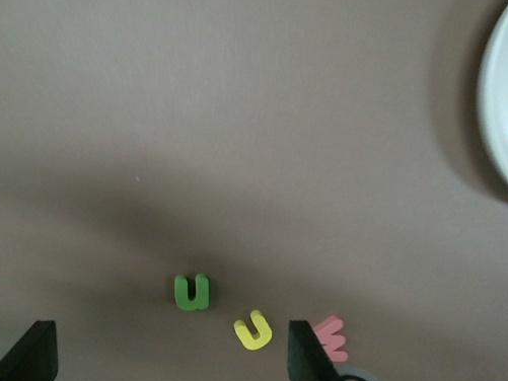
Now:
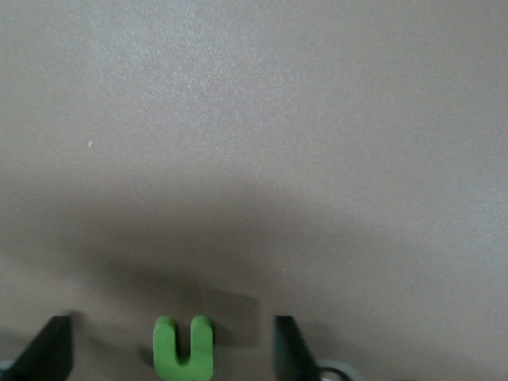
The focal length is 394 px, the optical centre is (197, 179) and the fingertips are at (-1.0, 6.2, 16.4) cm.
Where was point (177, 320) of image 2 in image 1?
[187, 276]
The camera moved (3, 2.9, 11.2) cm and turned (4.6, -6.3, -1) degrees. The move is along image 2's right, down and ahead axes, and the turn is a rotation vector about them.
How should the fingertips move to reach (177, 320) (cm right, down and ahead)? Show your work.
Match in image 1: (187, 276)
Lens distortion: small
With the camera's turn undone = (187, 276) rotated by (-4.6, 6.3, 1) degrees = (229, 311)
Shift in x = 229 − 177 = 52 px
Pixels from centre = 229 − 197 = 32 px
Depth = (focal length × move right − pixels from centre × move ahead) / shift = (394 × 3 − 32 × 11.2) / 52 = (1182 − 358.4) / 52 = 823.6 / 52 = 15.8 cm
Right of the camera = (x − centre x) × depth / focal length = (177 − 197) × 15.8 / 394 = -0.8 cm
Down from the camera = (y − centre y) × depth / focal length = (320 − 179) × 15.8 / 394 = 5.7 cm
Offset = (right, down, depth) − fingertips = (-0.8, 5.7, 15.8) − (-1.0, 6.2, 16.4) = (0.2, -0.5, -0.6) cm
Is that point where the fingertips would close? yes
